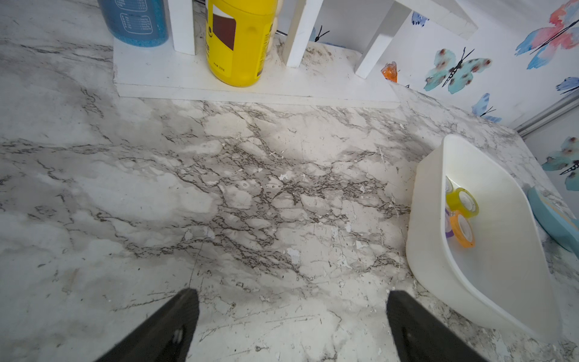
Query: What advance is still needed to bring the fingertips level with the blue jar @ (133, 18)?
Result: 0.208 m
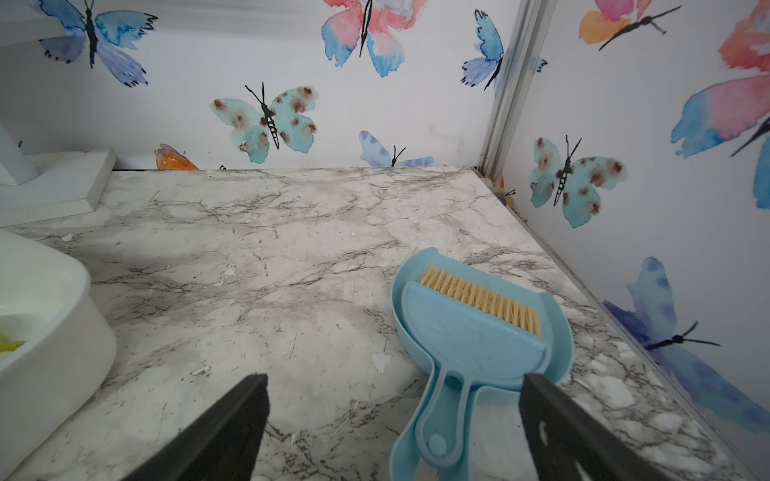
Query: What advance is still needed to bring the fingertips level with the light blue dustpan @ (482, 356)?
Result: 0.073 m
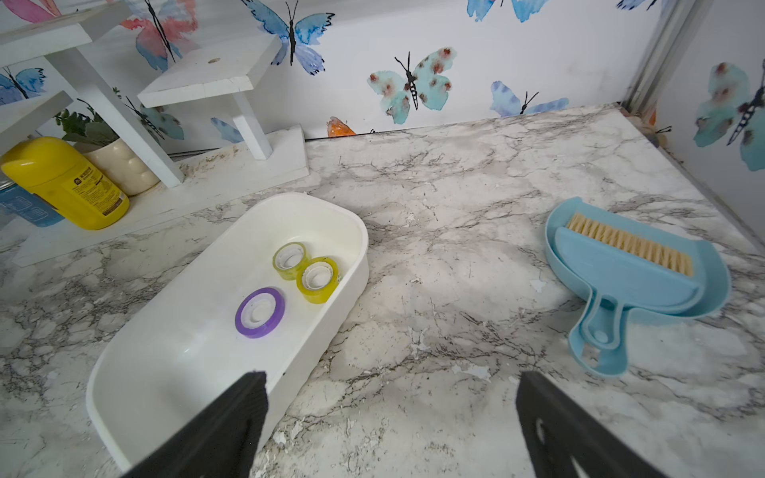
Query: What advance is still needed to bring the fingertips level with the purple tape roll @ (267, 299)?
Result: 0.177 m
